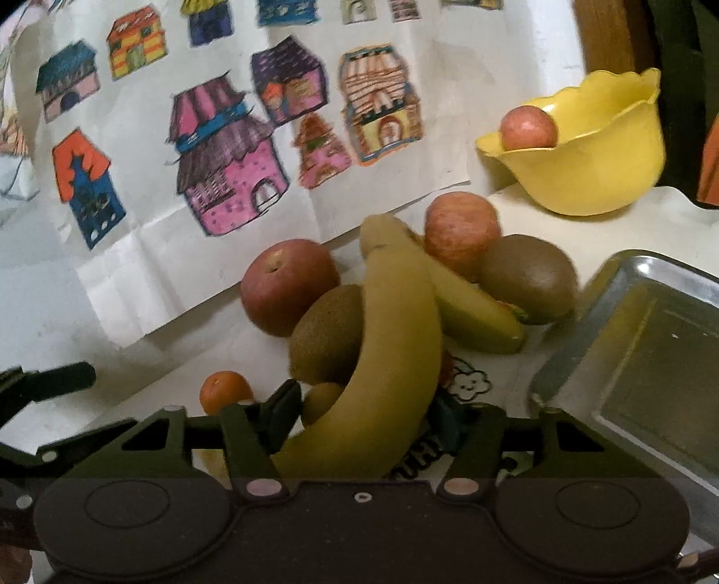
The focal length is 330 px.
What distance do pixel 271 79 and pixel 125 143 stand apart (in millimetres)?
110

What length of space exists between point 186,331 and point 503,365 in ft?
0.720

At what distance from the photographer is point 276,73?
0.619 ft

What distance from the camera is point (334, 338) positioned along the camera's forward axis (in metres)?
0.170

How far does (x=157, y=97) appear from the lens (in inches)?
6.09

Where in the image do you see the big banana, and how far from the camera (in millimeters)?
(386, 359), 136 millimeters

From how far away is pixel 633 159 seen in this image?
0.596ft

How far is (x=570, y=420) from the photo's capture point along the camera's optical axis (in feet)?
0.251

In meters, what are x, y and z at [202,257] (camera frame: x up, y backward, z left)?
(0.037, -0.217, 0.114)

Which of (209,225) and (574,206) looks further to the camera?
(574,206)

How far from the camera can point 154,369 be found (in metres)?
0.224

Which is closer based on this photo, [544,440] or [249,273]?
[544,440]

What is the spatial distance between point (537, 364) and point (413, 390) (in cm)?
7.1

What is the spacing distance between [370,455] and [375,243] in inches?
5.01

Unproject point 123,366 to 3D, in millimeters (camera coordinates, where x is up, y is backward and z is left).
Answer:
(-44, -210, 186)

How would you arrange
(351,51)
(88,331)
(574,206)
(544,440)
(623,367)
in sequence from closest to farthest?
(544,440) < (623,367) < (88,331) < (351,51) < (574,206)

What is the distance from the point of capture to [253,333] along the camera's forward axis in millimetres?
247

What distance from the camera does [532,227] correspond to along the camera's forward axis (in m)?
0.278
